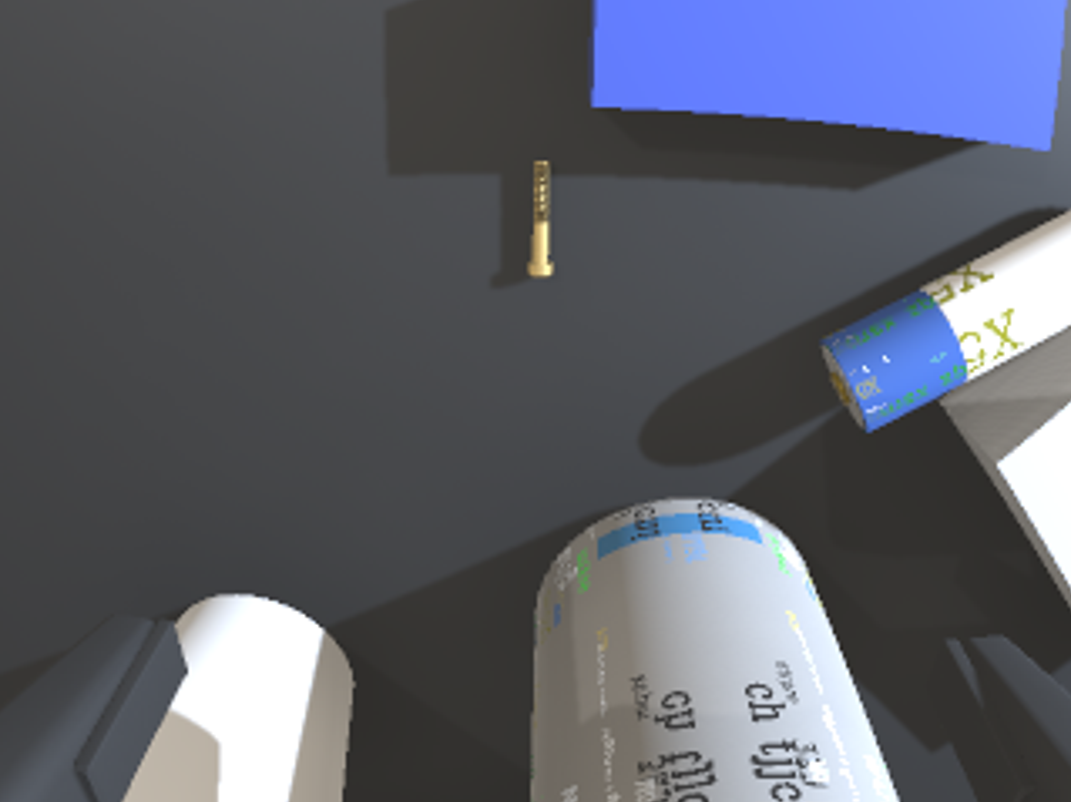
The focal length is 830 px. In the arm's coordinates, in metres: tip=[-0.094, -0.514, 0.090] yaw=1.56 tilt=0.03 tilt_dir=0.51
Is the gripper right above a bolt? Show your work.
Bolt: pixel (542, 223)
Spot straight below the gripper: (556, 342)
Offset right in the picture ≈ -0.003 m
Offset up in the picture ≈ 0.025 m
Picture right, in the arm's axes = (cos(yaw), sin(yaw)) = (cos(1.56), sin(1.56)) = (0.011, 1.000)
Picture up, in the arm's axes = (-sin(yaw), cos(yaw)) = (-1.000, 0.011)
Move = offset right × picture right + offset up × picture up = -0.003 × (0.011, 1.000) + 0.025 × (-1.000, 0.011) = (-0.025, -0.003) m
New position = tip + move = (-0.094, -0.514) + (-0.025, -0.003) = (-0.119, -0.517) m
Length of the move = √((-0.025)² + (-0.003)²) = 0.025 m
Lined up (within 0.02 m)? 0.025 ≥ 0.02, so no
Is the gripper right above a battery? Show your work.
Battery: pixel (985, 313)
Spot straight below the gripper: (556, 342)
Offset right in the picture ≈ 0.081 m
Offset up in the picture ≈ 0.016 m
Picture right, in the arm's axes = (cos(yaw), sin(yaw)) = (cos(1.56), sin(1.56)) = (0.011, 1.000)
Picture up, in the arm's axes = (-sin(yaw), cos(yaw)) = (-1.000, 0.011)
Move = offset right × picture right + offset up × picture up = 0.081 × (0.011, 1.000) + 0.016 × (-1.000, 0.011) = (-0.015, 0.081) m
New position = tip + move = (-0.094, -0.514) + (-0.015, 0.081) = (-0.109, -0.433) m
Length of the move = √((-0.015)² + 0.081²) = 0.082 m
Lined up (within 0.02 m)? 0.082 ≥ 0.02, so no
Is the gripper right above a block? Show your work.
Block: pixel (820, 38)
Spot straight below the gripper: (556, 342)
Offset right in the picture ≈ 0.042 m
Offset up in the picture ≈ 0.062 m
Picture right, in the arm's axes = (cos(yaw), sin(yaw)) = (cos(1.56), sin(1.56)) = (0.011, 1.000)
Picture up, in the arm's axes = (-sin(yaw), cos(yaw)) = (-1.000, 0.011)
Move = offset right × picture right + offset up × picture up = 0.042 × (0.011, 1.000) + 0.062 × (-1.000, 0.011) = (-0.062, 0.043) m
New position = tip + move = (-0.094, -0.514) + (-0.062, 0.043) = (-0.156, -0.471) m
Length of the move = √((-0.062)² + 0.043²) = 0.075 m
Lined up (within 0.02 m)? 0.075 ≥ 0.02, so no
